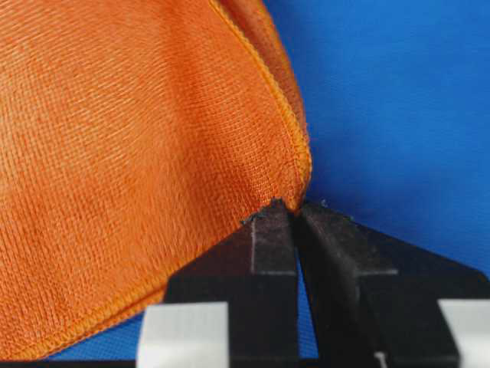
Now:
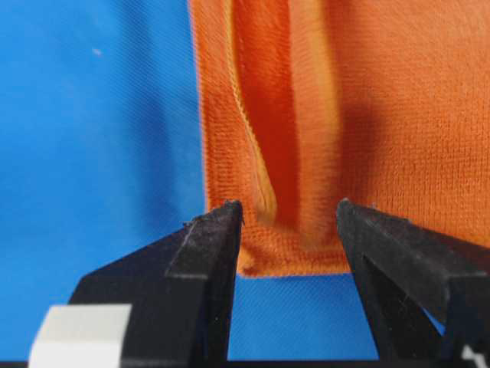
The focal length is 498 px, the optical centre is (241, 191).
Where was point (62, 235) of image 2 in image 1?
out of view
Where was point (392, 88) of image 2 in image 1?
out of view
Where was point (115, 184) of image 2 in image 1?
out of view
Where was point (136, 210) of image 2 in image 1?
out of view
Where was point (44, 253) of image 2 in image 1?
out of view
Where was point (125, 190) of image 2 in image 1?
out of view
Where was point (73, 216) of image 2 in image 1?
out of view
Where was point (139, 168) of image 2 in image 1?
out of view
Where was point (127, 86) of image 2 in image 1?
out of view
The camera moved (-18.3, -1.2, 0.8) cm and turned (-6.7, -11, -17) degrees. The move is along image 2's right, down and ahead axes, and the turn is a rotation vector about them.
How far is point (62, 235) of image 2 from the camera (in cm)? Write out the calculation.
In image 1: out of view, so can't triangulate
Estimated depth ≈ 21.6 cm
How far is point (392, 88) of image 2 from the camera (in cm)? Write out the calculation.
In image 1: out of view, so can't triangulate
Estimated depth ≈ 18.4 cm
